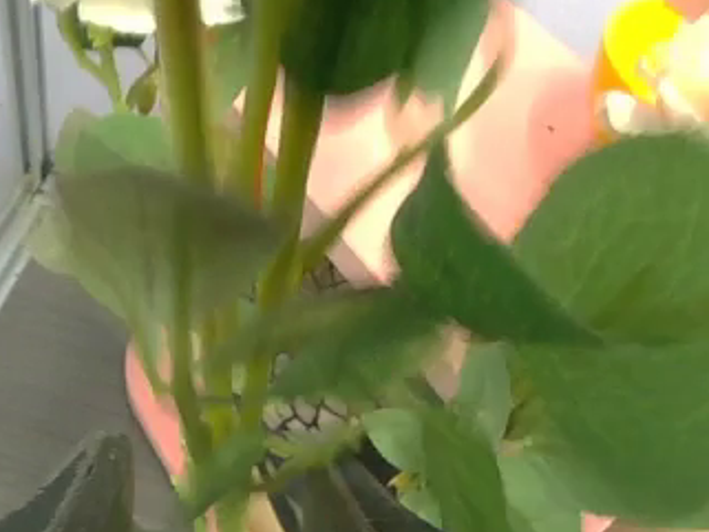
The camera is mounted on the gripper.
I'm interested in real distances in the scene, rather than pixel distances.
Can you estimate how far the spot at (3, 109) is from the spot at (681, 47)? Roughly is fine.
Close to 27in.
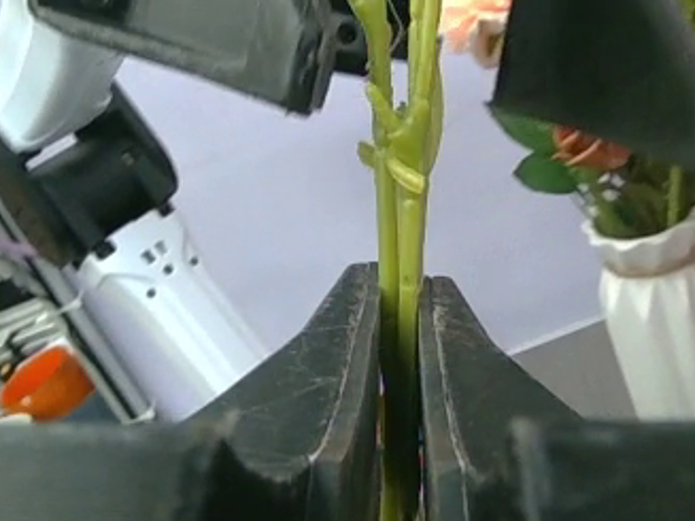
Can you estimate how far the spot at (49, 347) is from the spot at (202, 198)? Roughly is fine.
Close to 10in.
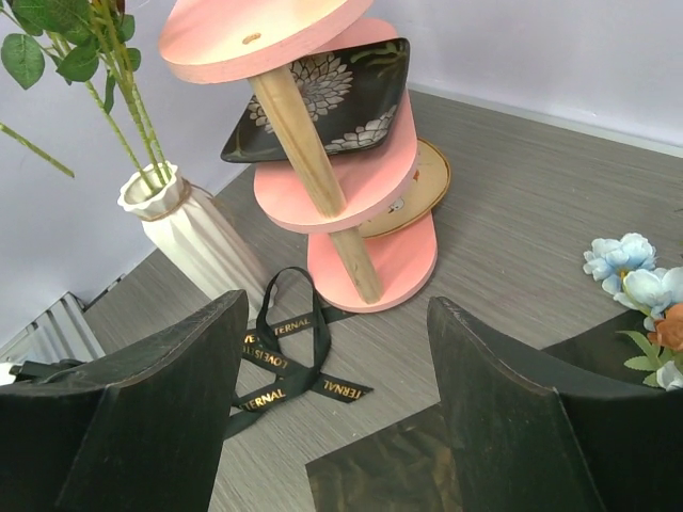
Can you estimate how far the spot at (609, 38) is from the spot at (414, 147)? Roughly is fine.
Close to 13in.
